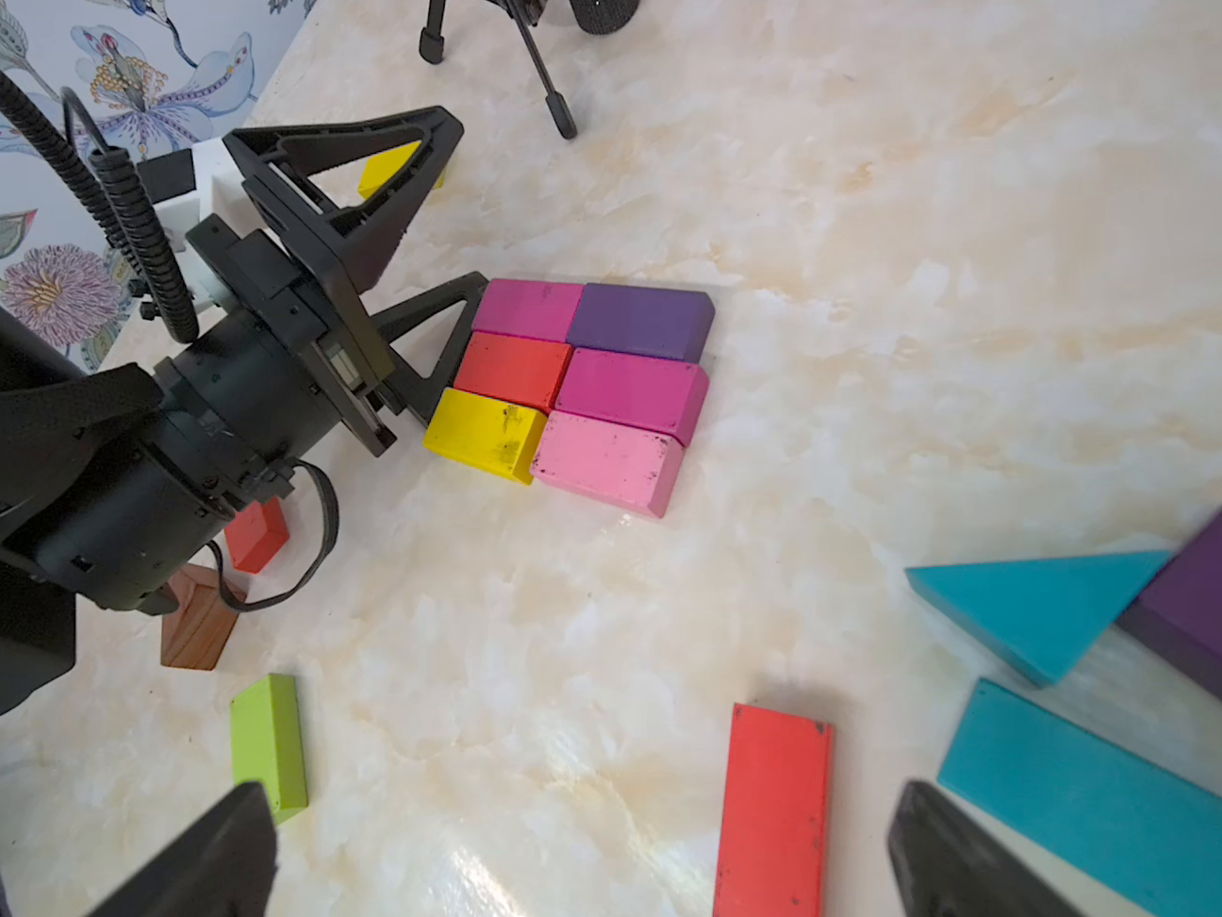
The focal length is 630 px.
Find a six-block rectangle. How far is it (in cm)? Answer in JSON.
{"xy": [576, 384], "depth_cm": 27.7}
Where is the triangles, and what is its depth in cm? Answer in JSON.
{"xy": [1038, 608], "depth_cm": 16.1}
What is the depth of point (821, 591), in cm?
21.6
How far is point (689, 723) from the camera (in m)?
0.222
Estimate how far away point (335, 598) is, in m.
0.325
